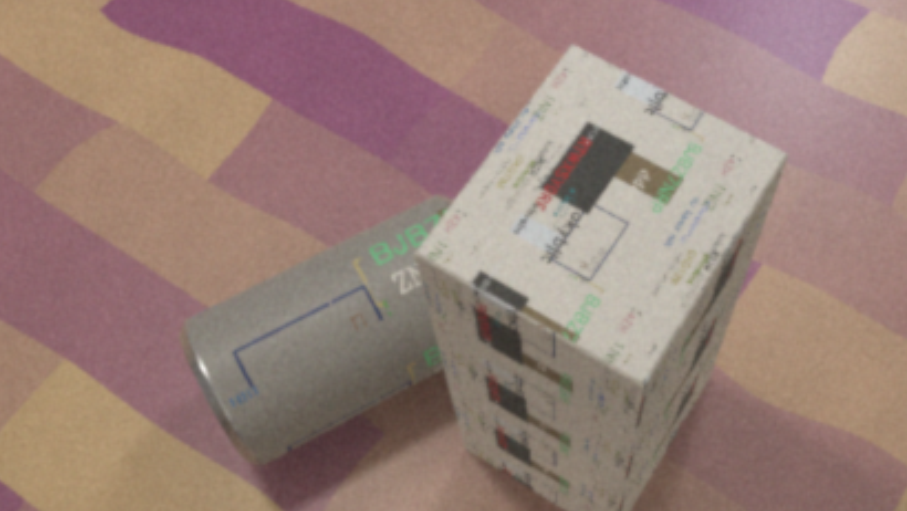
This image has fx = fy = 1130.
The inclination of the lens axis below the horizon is 63 deg.
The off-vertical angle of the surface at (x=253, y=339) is 89 deg.
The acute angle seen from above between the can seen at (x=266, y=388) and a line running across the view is 28 deg.
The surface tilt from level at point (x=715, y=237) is 1 deg.
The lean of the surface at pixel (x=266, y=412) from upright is 40 deg.
